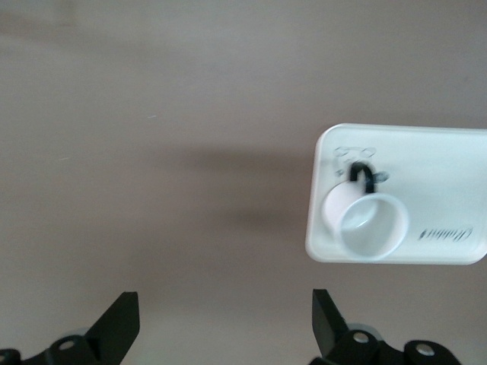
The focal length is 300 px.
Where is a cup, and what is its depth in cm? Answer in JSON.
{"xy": [367, 220], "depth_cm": 45.7}
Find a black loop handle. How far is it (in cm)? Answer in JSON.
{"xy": [358, 166], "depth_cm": 43.0}
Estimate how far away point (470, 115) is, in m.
0.43
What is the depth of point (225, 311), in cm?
50.3
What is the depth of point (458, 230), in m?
0.48
